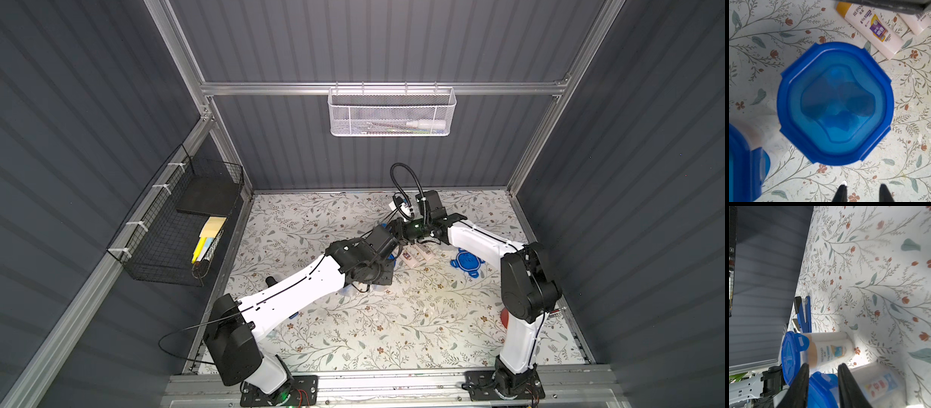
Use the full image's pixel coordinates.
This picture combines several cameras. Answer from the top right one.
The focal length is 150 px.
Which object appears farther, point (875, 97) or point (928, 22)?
point (928, 22)

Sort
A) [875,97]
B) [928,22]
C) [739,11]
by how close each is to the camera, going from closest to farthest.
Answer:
[875,97] < [928,22] < [739,11]

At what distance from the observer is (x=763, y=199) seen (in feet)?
0.82

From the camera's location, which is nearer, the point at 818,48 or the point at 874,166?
the point at 818,48

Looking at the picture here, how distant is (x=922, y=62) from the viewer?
0.846 ft

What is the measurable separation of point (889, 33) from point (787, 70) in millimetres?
191

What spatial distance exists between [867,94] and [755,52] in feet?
0.70

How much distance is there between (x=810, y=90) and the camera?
0.11 m

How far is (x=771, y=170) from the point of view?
0.828ft

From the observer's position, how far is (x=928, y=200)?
0.25m

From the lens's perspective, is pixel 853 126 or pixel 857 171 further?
pixel 857 171

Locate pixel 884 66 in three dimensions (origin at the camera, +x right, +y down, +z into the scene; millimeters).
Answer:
(98, -58, 258)

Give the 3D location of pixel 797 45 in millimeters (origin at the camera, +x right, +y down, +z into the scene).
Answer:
(-48, -83, 259)

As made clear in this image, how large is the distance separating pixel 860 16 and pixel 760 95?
191 mm

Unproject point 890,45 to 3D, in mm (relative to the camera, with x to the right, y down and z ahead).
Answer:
(98, -85, 235)

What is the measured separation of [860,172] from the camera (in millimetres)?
252

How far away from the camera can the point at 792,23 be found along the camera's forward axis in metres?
0.26

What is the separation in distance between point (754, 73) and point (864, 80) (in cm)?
20.5

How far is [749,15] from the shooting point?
260mm

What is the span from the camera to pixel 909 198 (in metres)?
0.25

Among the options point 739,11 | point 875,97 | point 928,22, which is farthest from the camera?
point 739,11

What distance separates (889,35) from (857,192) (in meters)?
0.25

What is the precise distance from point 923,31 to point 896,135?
18.9 centimetres
